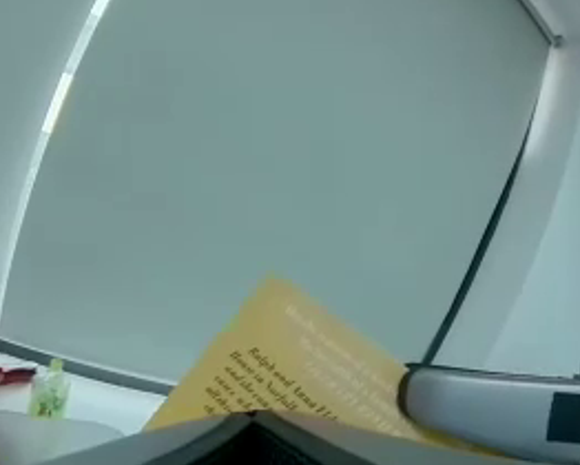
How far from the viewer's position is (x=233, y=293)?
3.403ft

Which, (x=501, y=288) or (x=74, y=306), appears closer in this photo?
(x=74, y=306)

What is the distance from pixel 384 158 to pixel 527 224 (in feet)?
2.906

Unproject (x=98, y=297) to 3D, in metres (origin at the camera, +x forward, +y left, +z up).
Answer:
(0.859, 0.553, -0.187)

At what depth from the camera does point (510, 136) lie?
4.910 feet

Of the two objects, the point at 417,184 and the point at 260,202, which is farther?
the point at 417,184

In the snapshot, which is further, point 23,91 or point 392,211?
point 392,211

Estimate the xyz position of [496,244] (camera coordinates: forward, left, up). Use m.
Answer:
(1.559, -1.029, -0.050)

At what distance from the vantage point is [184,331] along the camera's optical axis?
99.4 centimetres

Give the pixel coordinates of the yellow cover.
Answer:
(293, 357)

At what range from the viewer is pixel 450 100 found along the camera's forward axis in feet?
4.177

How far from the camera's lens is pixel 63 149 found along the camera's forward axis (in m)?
0.748

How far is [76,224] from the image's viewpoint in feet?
2.617

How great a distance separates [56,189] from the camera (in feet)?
2.488

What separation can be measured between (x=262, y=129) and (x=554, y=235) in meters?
1.444

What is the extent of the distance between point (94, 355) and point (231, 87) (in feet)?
2.984

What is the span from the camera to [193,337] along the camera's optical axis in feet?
3.316

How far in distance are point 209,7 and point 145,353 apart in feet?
3.466
